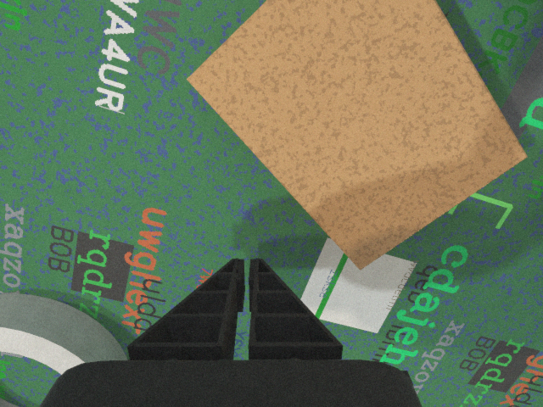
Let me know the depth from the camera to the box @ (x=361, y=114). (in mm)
126 mm

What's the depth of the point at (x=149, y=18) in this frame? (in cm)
14.0 cm

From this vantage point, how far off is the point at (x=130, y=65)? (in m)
0.146 m

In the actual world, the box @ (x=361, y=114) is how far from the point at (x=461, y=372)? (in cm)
18.2 cm

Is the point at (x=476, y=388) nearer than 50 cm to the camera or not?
yes

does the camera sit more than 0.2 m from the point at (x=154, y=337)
no

